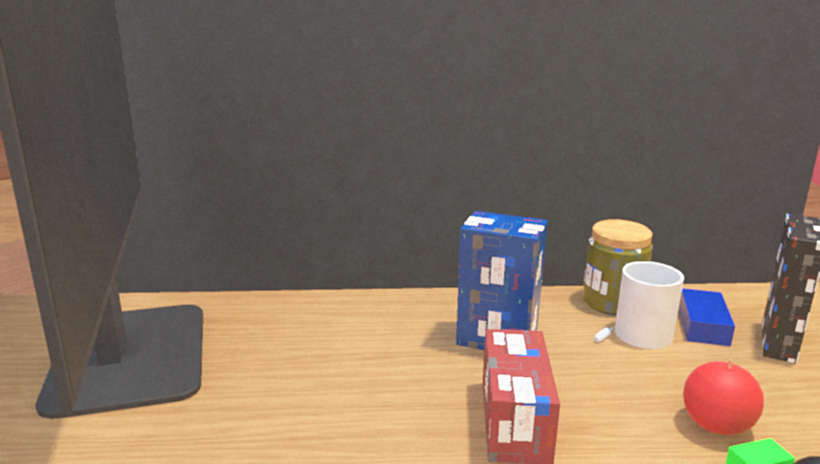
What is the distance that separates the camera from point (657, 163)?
1225mm

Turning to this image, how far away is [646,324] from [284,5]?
2.411 feet

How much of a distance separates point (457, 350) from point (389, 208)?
1.439ft

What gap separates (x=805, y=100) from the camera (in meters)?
1.196

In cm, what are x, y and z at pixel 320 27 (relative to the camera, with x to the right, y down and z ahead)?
(-14.6, -33.5, 110.6)

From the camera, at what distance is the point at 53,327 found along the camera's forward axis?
0.496m

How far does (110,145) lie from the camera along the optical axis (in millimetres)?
794

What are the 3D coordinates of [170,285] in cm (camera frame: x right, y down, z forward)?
(-44.6, 10.0, 125.9)

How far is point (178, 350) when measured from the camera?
0.820m

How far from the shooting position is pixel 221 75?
112.5 centimetres

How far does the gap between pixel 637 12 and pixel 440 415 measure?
773mm

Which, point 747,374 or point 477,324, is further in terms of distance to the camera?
point 477,324

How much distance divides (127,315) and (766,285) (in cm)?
92.7

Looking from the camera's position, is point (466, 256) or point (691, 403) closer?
point (691, 403)

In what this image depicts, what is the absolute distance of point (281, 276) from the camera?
126.5 cm

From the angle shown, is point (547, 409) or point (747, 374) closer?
point (547, 409)

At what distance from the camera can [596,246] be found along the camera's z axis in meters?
0.916
